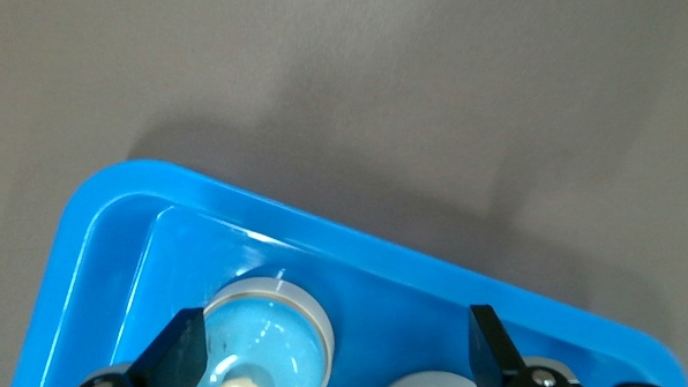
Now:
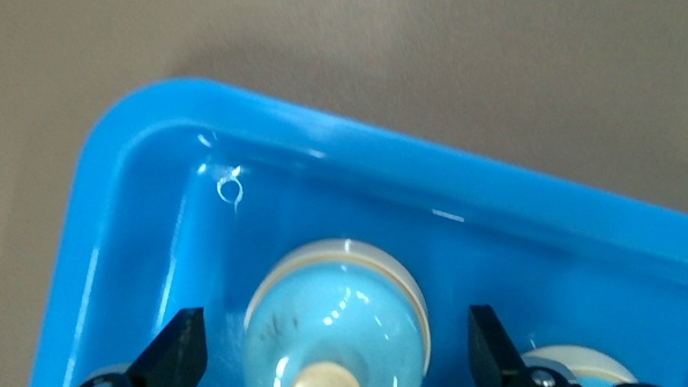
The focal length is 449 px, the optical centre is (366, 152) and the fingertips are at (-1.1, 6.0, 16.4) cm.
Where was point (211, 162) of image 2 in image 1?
[167, 213]
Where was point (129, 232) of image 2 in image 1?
[101, 264]
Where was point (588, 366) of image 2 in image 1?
out of view
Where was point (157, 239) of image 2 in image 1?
[122, 269]
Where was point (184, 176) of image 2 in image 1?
[145, 223]
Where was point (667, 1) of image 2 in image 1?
[534, 114]
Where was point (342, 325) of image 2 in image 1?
[260, 348]
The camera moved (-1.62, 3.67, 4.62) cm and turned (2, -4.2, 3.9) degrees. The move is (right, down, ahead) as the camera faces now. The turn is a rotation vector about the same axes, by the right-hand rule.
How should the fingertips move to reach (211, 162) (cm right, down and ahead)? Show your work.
Match in image 1: (167, 213)
Lens distortion: small
With the camera's turn undone = (167, 213) rotated by (-2, 4.2, -3.9) degrees = (209, 239)
Shift in y = 239 - 162 = 77 px
Pixels from centre = 239 - 152 = 87 px
Depth = (focal length * move down - pixels from centre * move ahead) / shift = (449 * 3.67 - 87 * 4.62) / 77 = (1647.83 - 401.94) / 77 = 1245.89 / 77 = 16.2 cm
Right of the camera = (x - centre x) * depth / focal length = (211 - 366) * 16.2 / 449 = -5.6 cm
Down from the camera = (y - centre y) * depth / focal length = (162 - 152) * 16.2 / 449 = 0.4 cm
Offset = (right, down, depth) - fingertips = (-5.6, 0.4, 16.2) - (-1.1, 6.0, 16.4) = (-4.5, -5.6, -0.2) cm
Between the fingers? no
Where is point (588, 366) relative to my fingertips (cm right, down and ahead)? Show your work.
Match in image 1: out of view, so can't triangulate
Depth by eye ~ 15.1 cm
Right of the camera ~ 7.6 cm
Down from the camera ~ 7.3 cm
Offset = (right, down, depth) - fingertips = (7.6, 7.3, 15.1) - (-1.1, 6.0, 16.4) = (8.7, 1.3, -1.3) cm
Between the fingers? no
